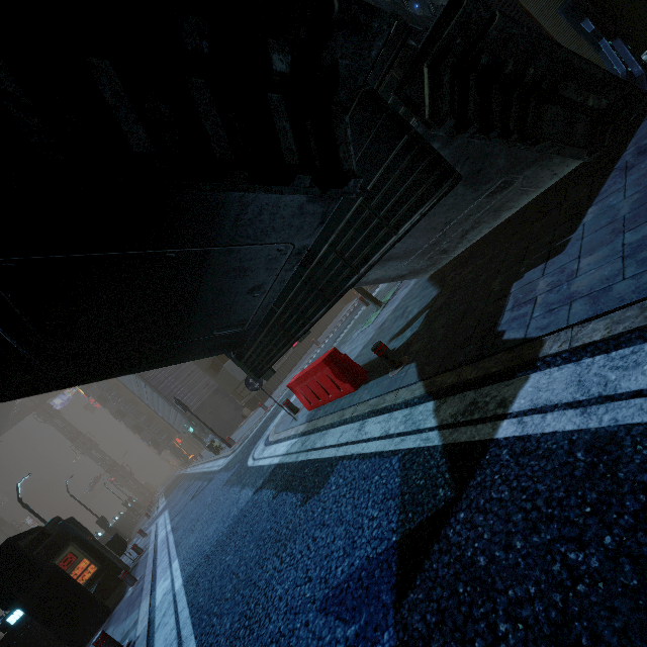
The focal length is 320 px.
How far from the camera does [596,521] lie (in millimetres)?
1666

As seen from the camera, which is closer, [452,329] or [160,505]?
[452,329]

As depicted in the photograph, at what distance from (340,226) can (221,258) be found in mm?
1119

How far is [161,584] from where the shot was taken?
25.9 ft

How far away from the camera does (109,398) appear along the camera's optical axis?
4250 centimetres

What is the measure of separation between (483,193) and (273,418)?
10.9m

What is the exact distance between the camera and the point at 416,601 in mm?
2148

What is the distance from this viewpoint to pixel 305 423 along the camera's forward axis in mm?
8062

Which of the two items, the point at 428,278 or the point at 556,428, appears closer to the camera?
the point at 556,428

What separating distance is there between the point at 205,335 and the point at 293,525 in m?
2.91

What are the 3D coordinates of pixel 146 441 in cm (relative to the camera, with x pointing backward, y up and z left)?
(-4388, -1597, 2406)

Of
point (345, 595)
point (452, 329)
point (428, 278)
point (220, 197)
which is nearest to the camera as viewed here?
point (220, 197)

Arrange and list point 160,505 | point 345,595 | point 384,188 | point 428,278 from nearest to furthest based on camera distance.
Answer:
point 384,188
point 345,595
point 428,278
point 160,505

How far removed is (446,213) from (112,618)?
14096 millimetres

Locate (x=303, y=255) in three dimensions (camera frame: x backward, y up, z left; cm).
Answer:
(-344, 73, 21)

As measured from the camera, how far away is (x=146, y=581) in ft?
31.0

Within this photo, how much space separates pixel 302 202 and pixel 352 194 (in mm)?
409

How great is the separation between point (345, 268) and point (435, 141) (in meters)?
2.07

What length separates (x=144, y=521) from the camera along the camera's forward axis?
31.0m

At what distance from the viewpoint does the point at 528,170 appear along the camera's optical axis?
536 cm

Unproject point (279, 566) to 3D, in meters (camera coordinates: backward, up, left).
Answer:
(-3.93, -2.95, 0.53)

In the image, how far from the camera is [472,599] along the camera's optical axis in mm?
1868

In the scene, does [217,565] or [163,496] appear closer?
[217,565]
